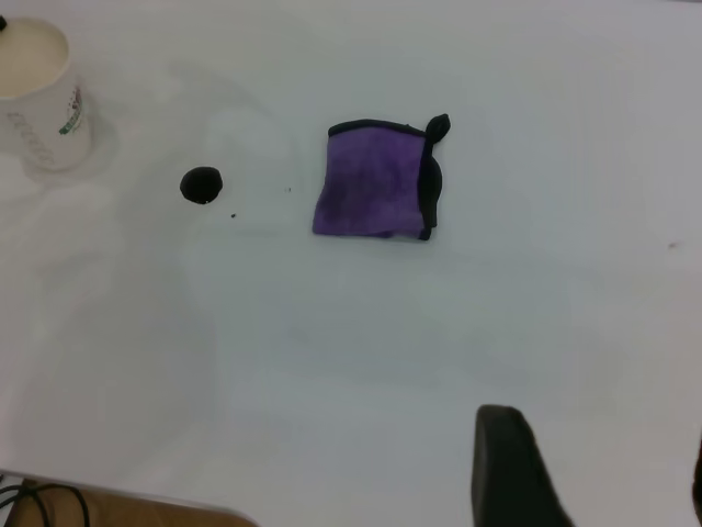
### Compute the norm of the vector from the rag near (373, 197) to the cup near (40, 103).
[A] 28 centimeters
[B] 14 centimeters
[A] 28 centimeters

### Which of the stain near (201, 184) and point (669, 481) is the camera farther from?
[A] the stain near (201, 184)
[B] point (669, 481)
[A] the stain near (201, 184)

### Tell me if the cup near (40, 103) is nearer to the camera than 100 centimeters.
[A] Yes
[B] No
[A] Yes

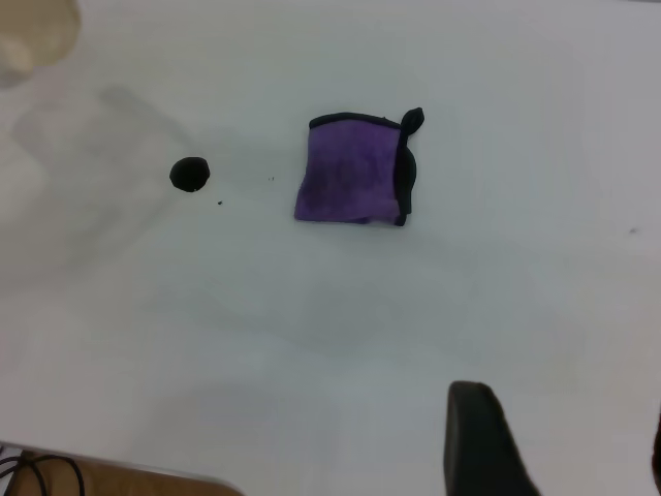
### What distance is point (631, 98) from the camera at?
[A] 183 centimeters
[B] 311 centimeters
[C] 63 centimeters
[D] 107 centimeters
[C] 63 centimeters

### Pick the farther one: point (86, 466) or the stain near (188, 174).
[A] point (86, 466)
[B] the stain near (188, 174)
[B] the stain near (188, 174)

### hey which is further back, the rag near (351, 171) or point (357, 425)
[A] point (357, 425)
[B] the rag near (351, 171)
[B] the rag near (351, 171)

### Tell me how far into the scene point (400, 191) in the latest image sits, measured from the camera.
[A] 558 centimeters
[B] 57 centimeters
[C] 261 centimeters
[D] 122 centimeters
[B] 57 centimeters

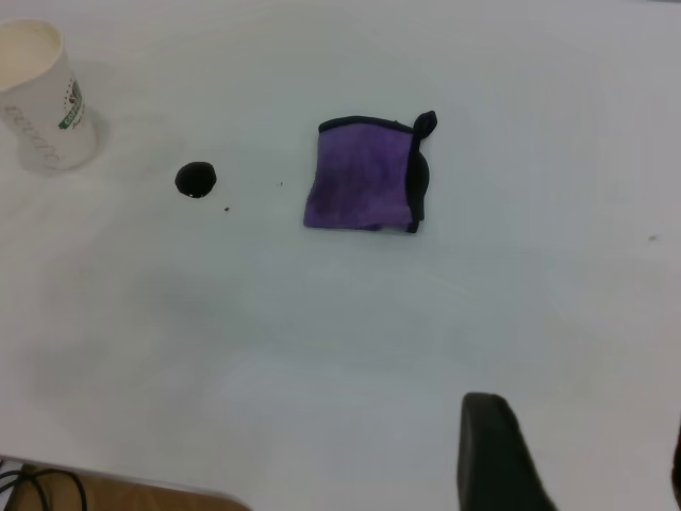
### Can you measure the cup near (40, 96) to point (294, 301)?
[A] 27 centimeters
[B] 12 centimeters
[A] 27 centimeters

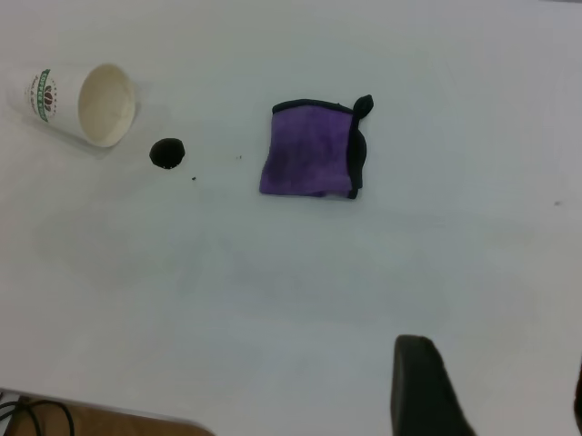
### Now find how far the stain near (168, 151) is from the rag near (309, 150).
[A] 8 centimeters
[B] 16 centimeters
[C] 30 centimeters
[B] 16 centimeters

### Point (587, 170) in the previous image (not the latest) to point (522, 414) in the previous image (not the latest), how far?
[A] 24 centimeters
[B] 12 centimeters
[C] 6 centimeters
[A] 24 centimeters

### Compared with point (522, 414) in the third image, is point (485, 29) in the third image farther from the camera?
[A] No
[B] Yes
[B] Yes

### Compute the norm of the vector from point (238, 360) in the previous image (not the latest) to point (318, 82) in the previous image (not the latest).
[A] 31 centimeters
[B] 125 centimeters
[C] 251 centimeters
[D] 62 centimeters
[A] 31 centimeters

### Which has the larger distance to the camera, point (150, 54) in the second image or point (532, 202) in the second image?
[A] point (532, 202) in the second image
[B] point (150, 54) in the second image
[B] point (150, 54) in the second image

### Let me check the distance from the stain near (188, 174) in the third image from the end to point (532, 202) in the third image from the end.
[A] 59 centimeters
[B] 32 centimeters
[B] 32 centimeters

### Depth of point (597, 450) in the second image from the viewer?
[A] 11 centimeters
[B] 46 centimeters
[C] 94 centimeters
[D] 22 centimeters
[B] 46 centimeters

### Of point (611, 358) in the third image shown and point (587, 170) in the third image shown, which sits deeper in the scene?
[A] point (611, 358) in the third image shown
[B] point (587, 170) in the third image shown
[B] point (587, 170) in the third image shown

